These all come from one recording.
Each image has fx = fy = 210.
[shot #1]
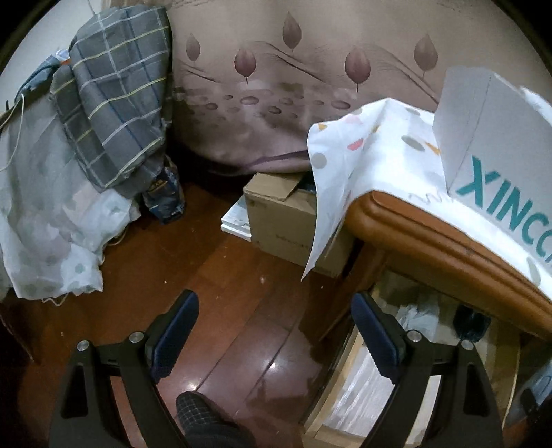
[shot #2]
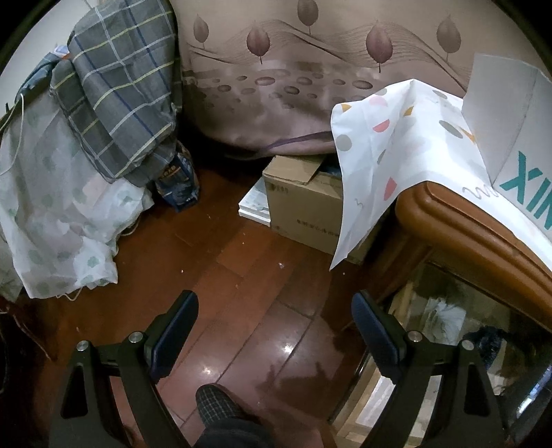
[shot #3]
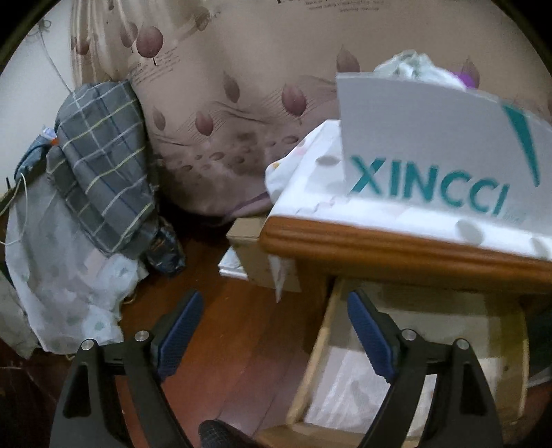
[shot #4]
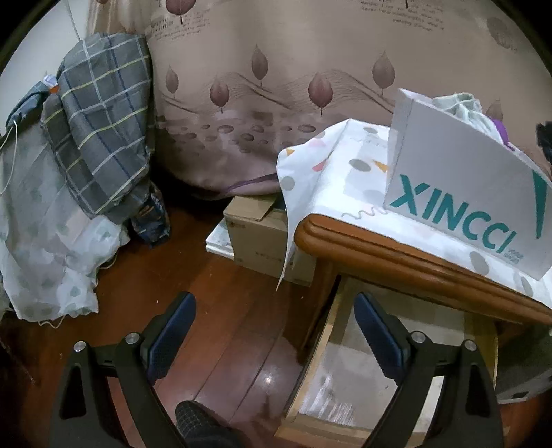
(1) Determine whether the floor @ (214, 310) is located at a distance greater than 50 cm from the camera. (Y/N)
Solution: Y.
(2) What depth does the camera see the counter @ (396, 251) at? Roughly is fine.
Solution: 16 cm.
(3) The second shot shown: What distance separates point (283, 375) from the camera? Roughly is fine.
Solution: 45 cm.
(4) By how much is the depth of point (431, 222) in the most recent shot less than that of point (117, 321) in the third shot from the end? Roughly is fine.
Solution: 36 cm.
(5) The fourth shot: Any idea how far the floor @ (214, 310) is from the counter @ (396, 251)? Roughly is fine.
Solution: 60 cm.
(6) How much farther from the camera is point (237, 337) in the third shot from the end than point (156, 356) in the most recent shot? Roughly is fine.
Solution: 45 cm.
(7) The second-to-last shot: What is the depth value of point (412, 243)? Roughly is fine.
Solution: 14 cm.
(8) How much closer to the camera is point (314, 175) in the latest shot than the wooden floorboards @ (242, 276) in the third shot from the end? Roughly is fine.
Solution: 17 cm.
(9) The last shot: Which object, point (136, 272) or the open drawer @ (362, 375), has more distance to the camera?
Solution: Point (136, 272).
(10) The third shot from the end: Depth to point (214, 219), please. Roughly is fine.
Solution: 75 cm.
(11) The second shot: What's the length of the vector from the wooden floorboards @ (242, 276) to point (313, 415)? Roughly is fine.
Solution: 44 cm.
